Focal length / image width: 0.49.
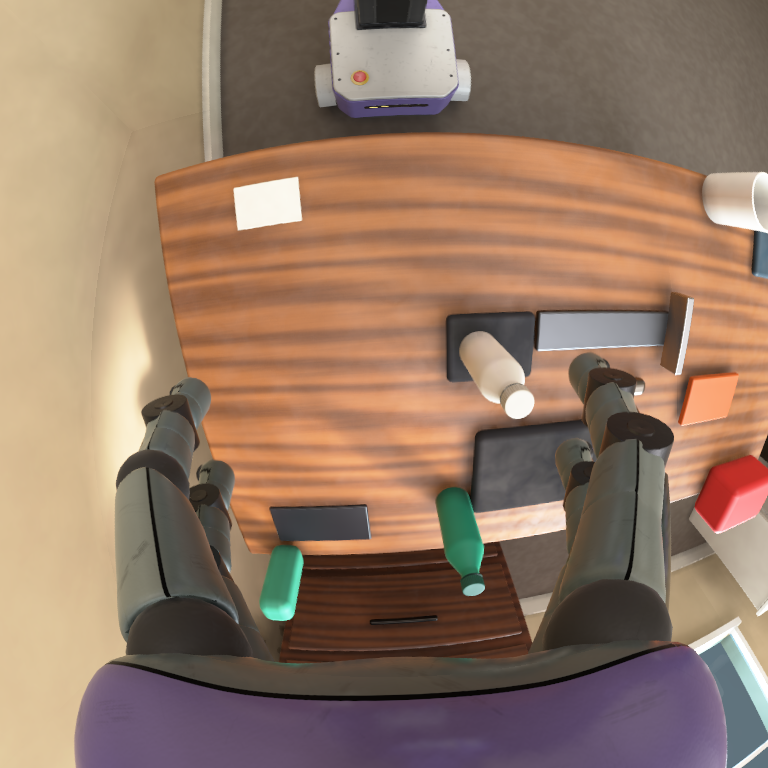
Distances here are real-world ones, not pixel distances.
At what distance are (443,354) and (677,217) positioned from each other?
464mm

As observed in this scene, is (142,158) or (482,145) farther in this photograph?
(142,158)

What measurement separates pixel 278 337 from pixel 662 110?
5.493 ft

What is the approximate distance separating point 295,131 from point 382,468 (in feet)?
3.522

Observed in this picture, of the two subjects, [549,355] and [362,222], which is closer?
[362,222]

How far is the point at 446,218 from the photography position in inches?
17.67

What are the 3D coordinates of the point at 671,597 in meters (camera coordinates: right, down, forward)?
(1.921, 1.426, 1.678)

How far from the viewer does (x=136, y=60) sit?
1.600ft

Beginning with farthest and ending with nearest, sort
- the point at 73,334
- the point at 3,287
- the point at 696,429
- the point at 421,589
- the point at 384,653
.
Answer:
the point at 421,589 → the point at 384,653 → the point at 696,429 → the point at 73,334 → the point at 3,287

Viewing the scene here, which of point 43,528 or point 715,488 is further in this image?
point 715,488

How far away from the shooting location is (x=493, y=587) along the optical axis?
1118 mm

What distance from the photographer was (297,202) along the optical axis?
1.422ft

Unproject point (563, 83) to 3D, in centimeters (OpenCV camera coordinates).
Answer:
(63.4, -106.2, 90.8)

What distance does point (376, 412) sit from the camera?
22.05 inches

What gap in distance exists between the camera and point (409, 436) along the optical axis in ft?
1.898

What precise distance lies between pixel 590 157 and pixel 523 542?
1.814 meters

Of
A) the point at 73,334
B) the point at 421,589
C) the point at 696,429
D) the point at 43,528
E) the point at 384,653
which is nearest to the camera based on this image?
the point at 43,528

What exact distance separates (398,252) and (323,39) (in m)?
1.070

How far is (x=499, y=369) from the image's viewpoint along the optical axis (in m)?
0.382

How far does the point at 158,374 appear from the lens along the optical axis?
747mm

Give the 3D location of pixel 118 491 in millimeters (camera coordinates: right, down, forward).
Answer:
(-57, 23, 64)

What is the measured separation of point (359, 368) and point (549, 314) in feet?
0.930

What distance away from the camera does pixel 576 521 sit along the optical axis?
0.099 meters
